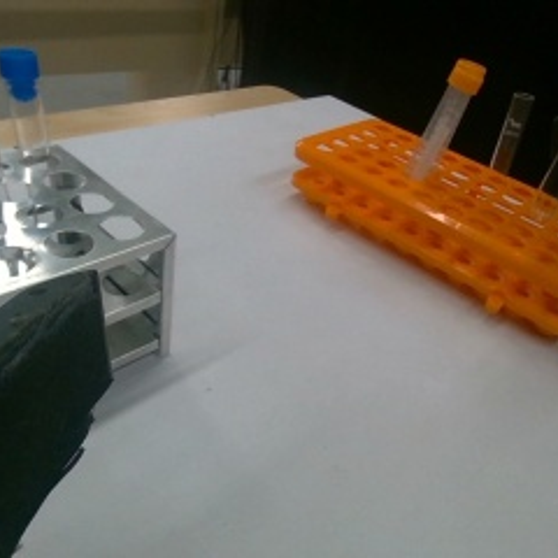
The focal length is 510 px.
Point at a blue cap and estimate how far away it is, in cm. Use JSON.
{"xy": [17, 59], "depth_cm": 21.5}
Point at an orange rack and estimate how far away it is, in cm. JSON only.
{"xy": [542, 266], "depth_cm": 31.1}
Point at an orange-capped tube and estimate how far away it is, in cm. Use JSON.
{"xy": [468, 73], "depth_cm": 33.0}
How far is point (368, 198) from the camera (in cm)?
39.4
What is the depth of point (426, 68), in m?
1.216
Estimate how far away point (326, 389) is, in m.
0.265
